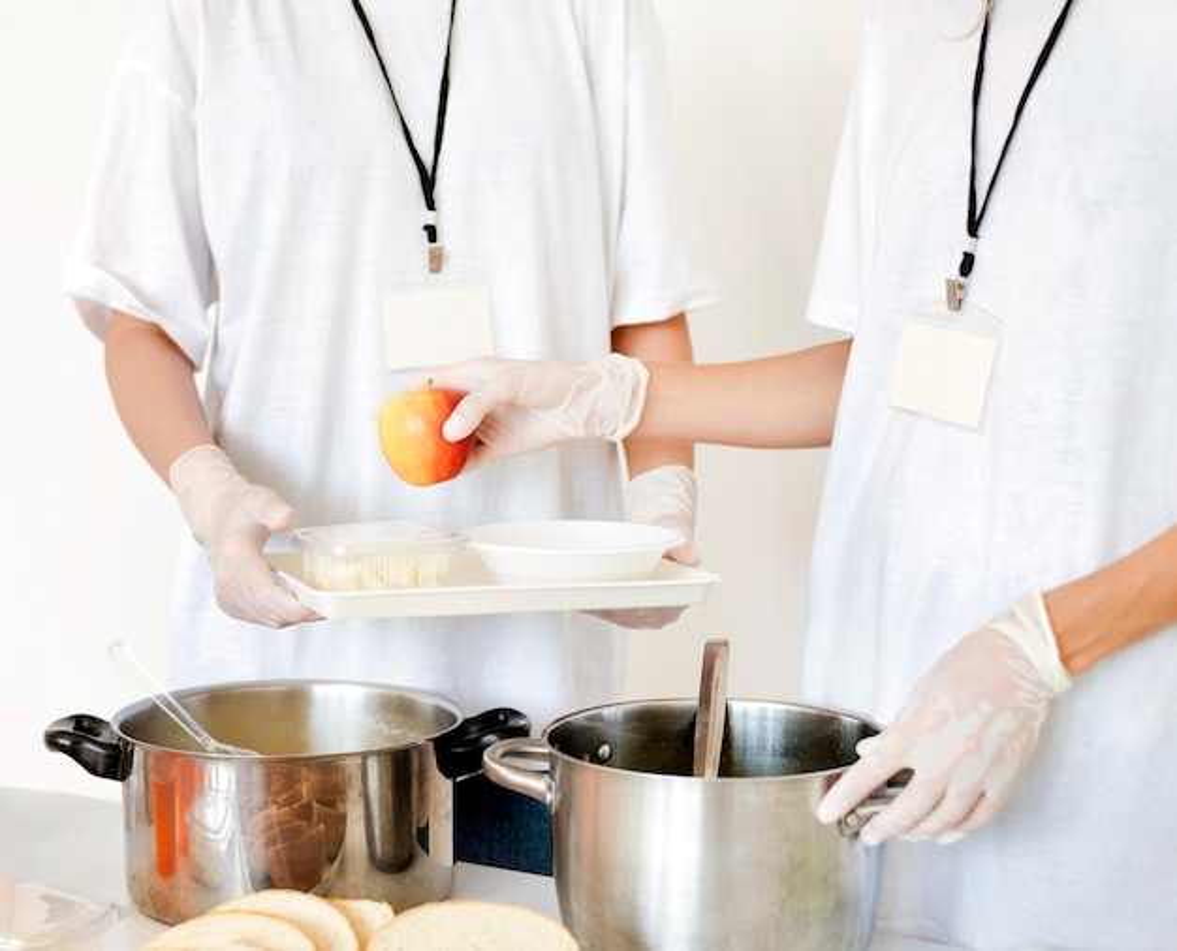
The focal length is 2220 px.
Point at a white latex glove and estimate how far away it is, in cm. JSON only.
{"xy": [961, 732], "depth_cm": 158.6}
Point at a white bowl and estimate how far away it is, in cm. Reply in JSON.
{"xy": [570, 551], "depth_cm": 171.7}
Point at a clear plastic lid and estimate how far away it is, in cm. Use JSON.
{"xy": [376, 538], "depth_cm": 172.9}
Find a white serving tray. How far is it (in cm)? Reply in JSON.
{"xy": [495, 596], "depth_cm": 170.7}
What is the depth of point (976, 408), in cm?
179.1
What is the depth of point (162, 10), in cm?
205.5
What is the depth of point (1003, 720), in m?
1.62
